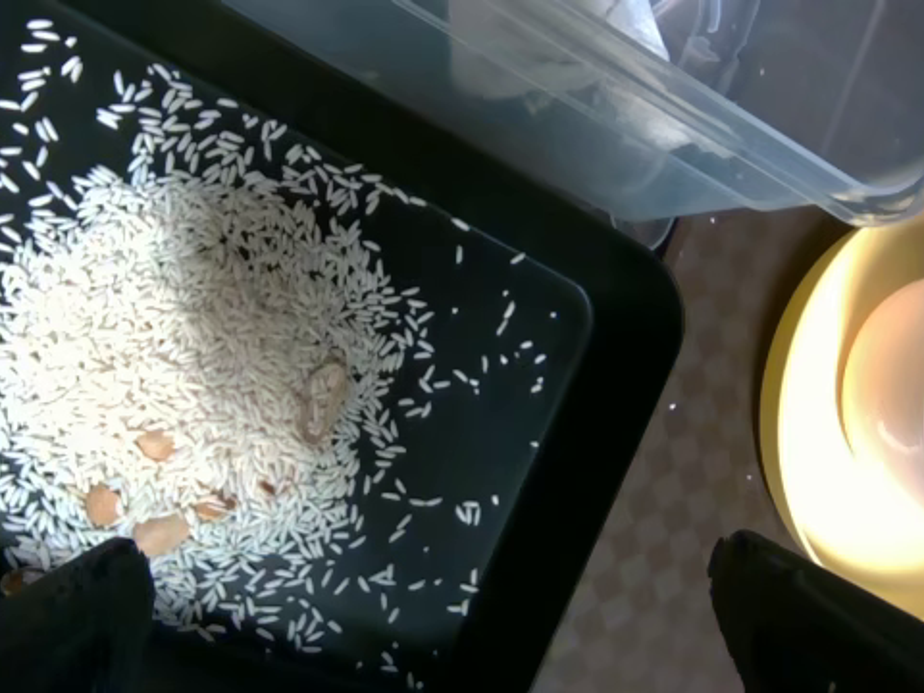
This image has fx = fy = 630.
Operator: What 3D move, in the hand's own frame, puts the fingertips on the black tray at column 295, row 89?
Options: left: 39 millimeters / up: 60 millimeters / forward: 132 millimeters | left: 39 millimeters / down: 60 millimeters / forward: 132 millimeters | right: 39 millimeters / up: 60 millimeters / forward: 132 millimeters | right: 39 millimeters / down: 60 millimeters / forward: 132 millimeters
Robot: left: 39 millimeters / up: 60 millimeters / forward: 132 millimeters
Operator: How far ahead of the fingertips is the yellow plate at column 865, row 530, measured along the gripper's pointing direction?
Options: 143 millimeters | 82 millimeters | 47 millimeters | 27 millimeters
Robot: 143 millimeters
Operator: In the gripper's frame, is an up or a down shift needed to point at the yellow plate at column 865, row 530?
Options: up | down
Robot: down
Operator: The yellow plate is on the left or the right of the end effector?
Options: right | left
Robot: right
